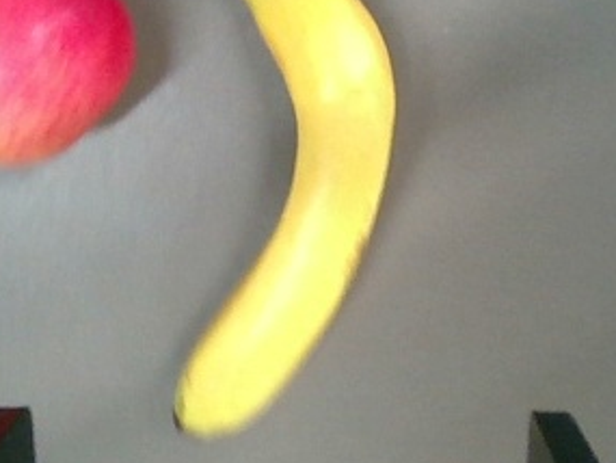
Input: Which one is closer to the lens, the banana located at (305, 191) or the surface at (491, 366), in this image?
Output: It's the banana located at (305, 191).
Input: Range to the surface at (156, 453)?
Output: Roughly 36.4 cm from the viewpoint.
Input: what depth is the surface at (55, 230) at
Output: It's about 34.0 cm away.
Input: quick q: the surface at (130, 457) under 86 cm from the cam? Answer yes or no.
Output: Yes
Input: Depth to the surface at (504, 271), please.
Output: Somewhere near 34.0 cm.
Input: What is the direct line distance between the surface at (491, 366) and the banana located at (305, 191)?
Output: approx 11.7 cm
